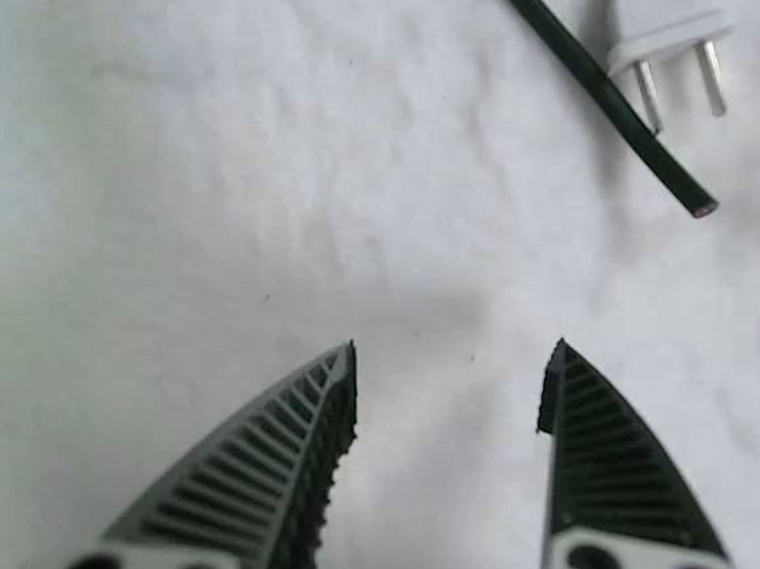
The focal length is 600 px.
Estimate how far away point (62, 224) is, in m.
0.16
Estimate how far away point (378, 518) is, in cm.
15.2
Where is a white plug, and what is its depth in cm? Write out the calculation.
Pixel: (665, 16)
Opposite edges: (613, 30), (725, 33)
Size in pixels = sqrt((725 - 613)^2 + (33 - 30)^2) = 112 px
Physical size: about 2.1 cm
Distance from the camera = focal length * physical size / size in pixels = 600 * 2.1 / 112 = 11.2 cm
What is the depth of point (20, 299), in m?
0.16
